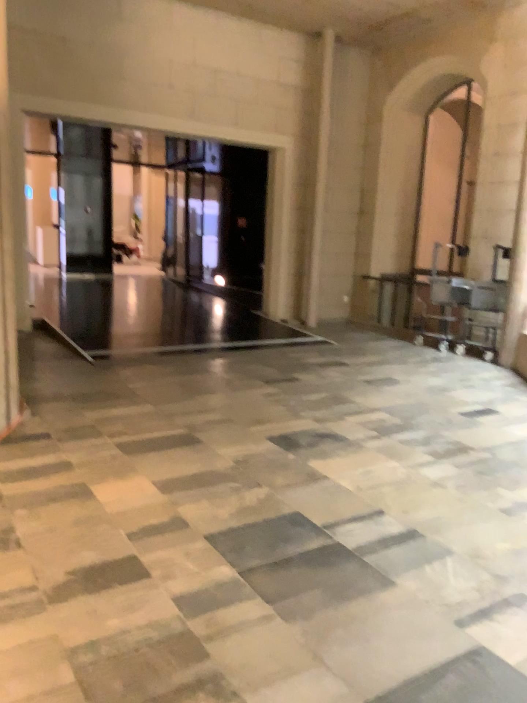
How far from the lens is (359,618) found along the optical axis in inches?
92.4

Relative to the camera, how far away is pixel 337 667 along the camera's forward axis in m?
2.07

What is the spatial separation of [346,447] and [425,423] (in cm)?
100

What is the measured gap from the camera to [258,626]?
2.27 meters

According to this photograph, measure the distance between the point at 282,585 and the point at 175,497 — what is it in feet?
3.31

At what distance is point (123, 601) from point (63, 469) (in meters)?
1.47

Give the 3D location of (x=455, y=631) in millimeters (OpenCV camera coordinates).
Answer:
(754, 1113, 2295)

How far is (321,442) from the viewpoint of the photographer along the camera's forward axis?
4.34 metres

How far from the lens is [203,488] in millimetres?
3463

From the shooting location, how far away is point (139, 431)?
437cm

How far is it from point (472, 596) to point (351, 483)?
1.19 metres

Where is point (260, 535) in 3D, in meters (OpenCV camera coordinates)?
(-0.02, 0.94, 2.95)

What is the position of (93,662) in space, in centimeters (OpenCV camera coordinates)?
(-60, 110, 205)

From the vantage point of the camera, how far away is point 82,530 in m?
2.94

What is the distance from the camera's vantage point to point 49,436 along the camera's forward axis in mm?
4180

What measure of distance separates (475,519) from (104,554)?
78.5 inches

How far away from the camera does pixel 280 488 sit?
3.52m
